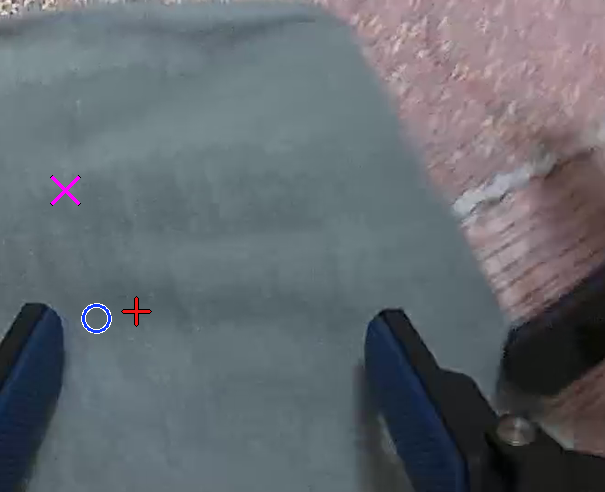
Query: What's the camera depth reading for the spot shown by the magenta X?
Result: 6.5 inches
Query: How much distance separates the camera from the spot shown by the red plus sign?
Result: 6.0 inches
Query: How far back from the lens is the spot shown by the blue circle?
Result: 5.8 inches
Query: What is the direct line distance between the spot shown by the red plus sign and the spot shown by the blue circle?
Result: 0.4 inches
